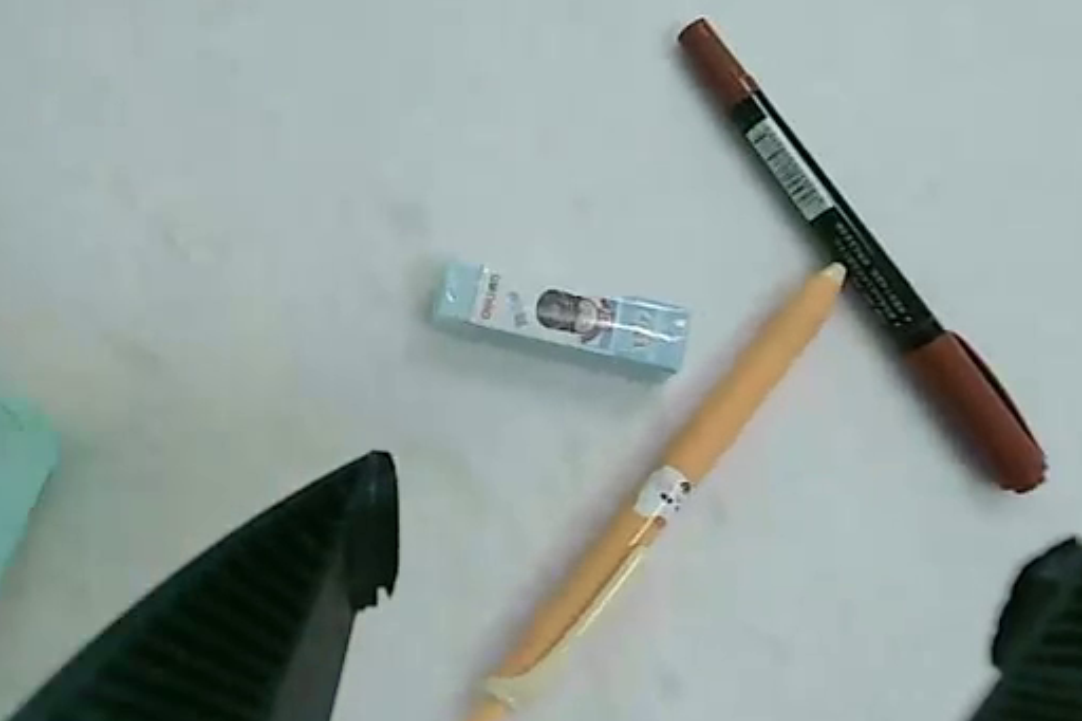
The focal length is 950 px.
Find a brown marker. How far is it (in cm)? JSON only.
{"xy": [856, 244], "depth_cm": 21.7}
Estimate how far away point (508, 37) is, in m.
0.235
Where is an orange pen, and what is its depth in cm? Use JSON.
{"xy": [666, 502], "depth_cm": 20.9}
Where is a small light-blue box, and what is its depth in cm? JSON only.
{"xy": [561, 316], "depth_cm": 20.8}
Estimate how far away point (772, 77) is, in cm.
23.1
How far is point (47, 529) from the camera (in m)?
0.213
